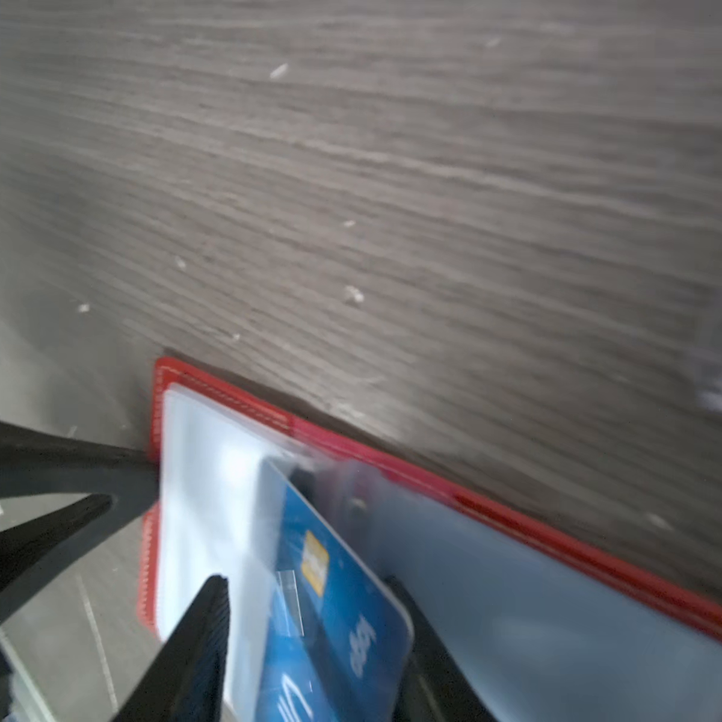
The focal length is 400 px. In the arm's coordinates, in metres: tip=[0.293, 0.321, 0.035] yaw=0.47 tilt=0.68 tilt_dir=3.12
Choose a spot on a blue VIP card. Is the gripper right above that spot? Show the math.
Blue VIP card: pixel (338, 642)
Where the gripper would land: (300, 596)
Error right in the picture ≈ 0.016 m
Error up in the picture ≈ 0.002 m
Picture right, in the arm's axes = (cos(yaw), sin(yaw)) = (cos(0.47), sin(0.47)) = (0.892, 0.453)
Picture up, in the arm's axes = (-sin(yaw), cos(yaw)) = (-0.453, 0.892)
Move = error right × picture right + error up × picture up = 0.016 × (0.892, 0.453) + 0.002 × (-0.453, 0.892) = (0.013, 0.009) m
Goal = tip + move = (0.293, 0.321) + (0.013, 0.009) = (0.306, 0.330) m
Distance to move = √(0.013² + 0.009²) = 0.016 m
Lined up (within 0.02 m)? 0.016 < 0.02, so yes
